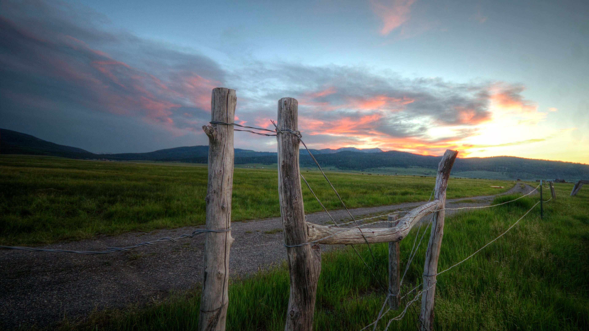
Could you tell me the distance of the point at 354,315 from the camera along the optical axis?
3238 millimetres

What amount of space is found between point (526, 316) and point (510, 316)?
9.1 inches

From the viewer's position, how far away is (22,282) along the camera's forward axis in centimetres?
413

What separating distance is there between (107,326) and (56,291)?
1.81 meters

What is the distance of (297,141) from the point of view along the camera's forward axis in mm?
2469

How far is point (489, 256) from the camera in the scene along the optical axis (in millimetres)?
5367

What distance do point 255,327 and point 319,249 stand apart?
1632 mm

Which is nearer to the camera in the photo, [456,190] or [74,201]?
[74,201]

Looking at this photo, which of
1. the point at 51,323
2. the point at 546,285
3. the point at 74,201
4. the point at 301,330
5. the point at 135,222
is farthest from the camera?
the point at 74,201

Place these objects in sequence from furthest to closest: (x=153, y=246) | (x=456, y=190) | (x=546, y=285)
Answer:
1. (x=456, y=190)
2. (x=153, y=246)
3. (x=546, y=285)

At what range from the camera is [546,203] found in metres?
11.7

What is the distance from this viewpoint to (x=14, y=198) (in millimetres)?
9219

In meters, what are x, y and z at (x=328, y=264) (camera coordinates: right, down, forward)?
(0.70, 2.06, 4.63)

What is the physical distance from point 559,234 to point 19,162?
2163 inches

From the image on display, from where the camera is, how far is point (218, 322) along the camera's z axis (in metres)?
2.36

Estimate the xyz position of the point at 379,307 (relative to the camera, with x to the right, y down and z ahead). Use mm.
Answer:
(1316, 2208, 3465)

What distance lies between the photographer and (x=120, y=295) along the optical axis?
12.7 ft

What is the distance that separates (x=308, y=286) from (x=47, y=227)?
30.7 ft

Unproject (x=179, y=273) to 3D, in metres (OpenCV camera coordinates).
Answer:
(-2.47, 2.31, 4.79)

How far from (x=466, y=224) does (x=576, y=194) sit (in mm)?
22662

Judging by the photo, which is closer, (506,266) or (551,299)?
(551,299)

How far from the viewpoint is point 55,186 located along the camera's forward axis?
12.7 meters

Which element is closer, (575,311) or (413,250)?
(575,311)
